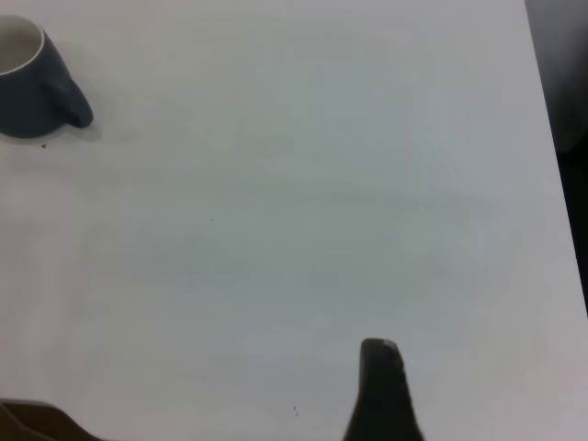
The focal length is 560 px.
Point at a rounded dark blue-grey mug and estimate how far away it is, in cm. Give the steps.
Location: (41, 100)
Edge pixels: (46, 34), (46, 133)
Span in pixels = 133 - 34 = 99 px
Actual span ≈ 9.5 cm
Distance from the camera = focal length * actual span / span in pixels = 560 * 9.5 / 99 = 53.7 cm
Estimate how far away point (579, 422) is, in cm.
44.5
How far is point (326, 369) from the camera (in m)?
0.458
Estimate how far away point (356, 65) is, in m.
0.612
